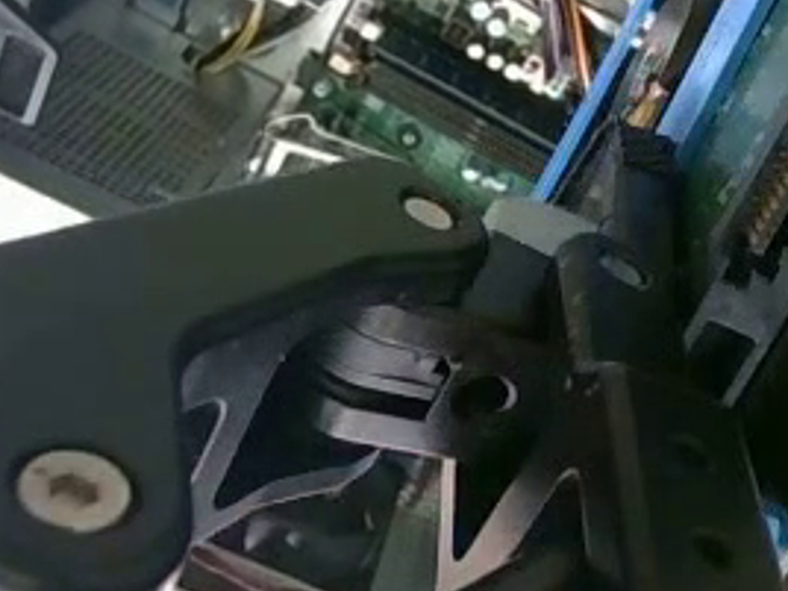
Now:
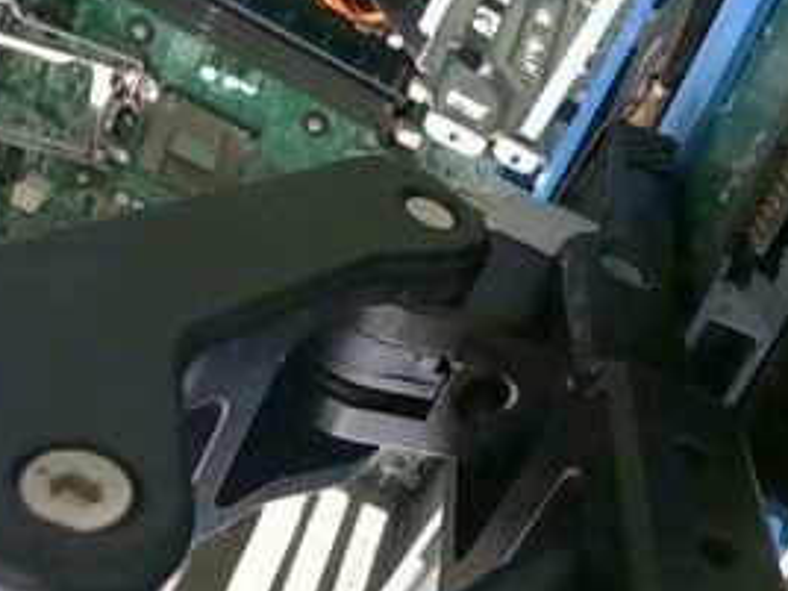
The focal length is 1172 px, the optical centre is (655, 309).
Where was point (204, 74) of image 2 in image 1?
[465, 175]
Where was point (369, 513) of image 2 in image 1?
hidden
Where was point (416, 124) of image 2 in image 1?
hidden
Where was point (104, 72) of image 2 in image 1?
hidden
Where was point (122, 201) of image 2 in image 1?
hidden
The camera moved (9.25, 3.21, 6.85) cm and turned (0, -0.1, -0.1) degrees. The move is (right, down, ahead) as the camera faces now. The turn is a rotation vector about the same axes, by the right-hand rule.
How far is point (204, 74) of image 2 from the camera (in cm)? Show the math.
Match in image 1: (465, 175)
Lens distortion: small
Without the rotation = (465, 175) rotated by (0, 0.1, 0.1) degrees = (467, 175)
Disparity in x = 467 - 204 = 263 px
Pixels from centre = 467 - 655 = -188 px
Depth = (focal length * move right - pixels from centre * move ahead) / disparity = (1172 * 9.25 - (-188) * 6.85) / 263 = (10841 - (-1287.8)) / 263 = 12128.8 / 263 = 46.1 cm
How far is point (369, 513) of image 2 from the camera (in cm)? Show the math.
Match in image 1: hidden, so can't triangulate
Estimated depth: about 56.4 cm
